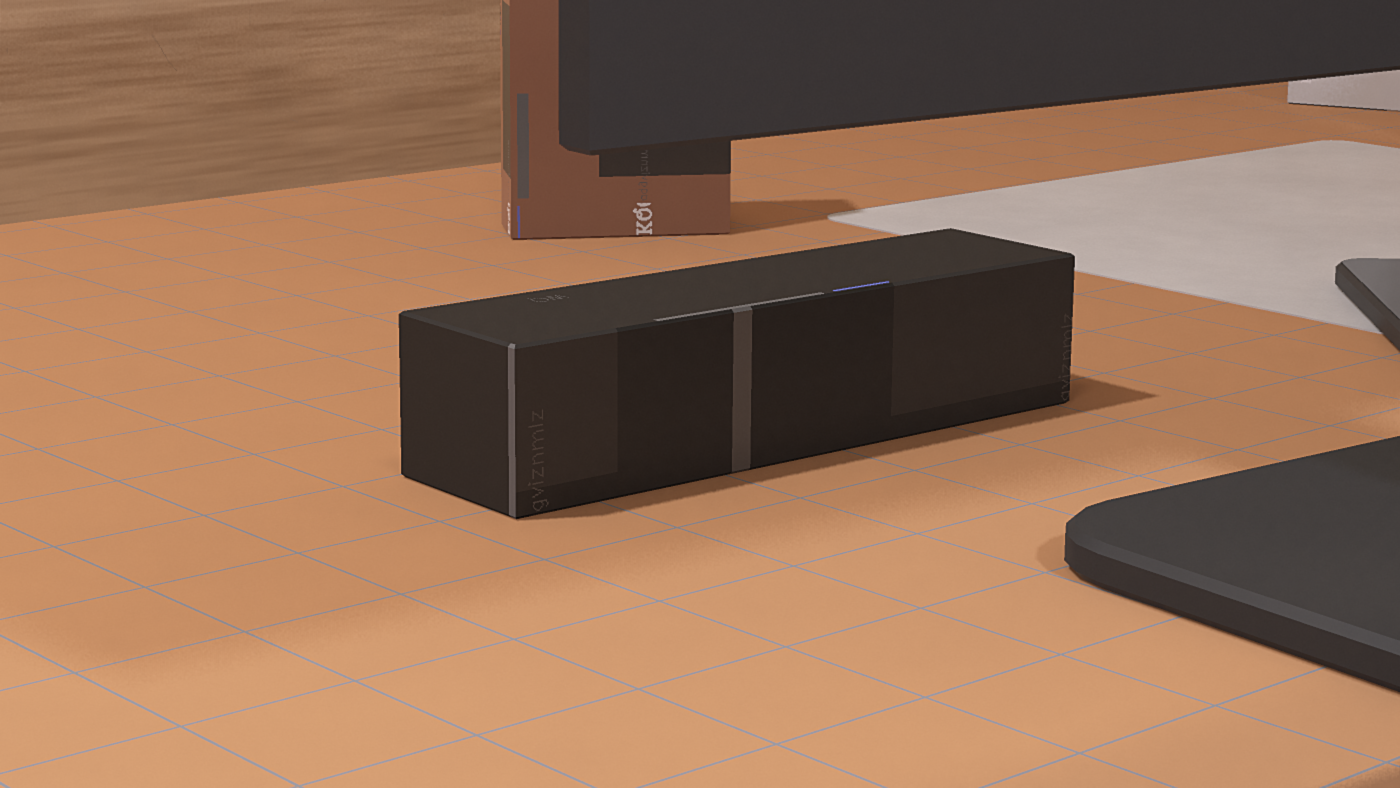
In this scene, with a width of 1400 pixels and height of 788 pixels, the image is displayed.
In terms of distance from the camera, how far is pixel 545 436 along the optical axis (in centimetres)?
64.6

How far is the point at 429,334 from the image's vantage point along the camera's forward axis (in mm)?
662

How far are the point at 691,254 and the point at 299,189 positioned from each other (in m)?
0.191

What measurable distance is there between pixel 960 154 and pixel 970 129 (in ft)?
0.231

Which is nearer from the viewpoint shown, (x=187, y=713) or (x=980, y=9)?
(x=980, y=9)

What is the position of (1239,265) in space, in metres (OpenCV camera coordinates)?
(0.178, -0.042, 0.941)

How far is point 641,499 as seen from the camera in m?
0.664

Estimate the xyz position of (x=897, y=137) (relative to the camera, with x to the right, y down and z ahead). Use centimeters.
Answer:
(8.4, -10.9, 121.1)

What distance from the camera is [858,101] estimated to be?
0.450m

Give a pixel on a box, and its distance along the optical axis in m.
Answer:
(727, 366), 0.677 m

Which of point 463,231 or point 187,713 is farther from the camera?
point 463,231

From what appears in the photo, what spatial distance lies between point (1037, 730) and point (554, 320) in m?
0.189

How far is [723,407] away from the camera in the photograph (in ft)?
2.228

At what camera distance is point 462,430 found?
25.86 inches

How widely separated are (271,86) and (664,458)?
2.030 feet

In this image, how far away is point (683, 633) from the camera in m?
0.569

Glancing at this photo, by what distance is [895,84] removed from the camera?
17.87 inches
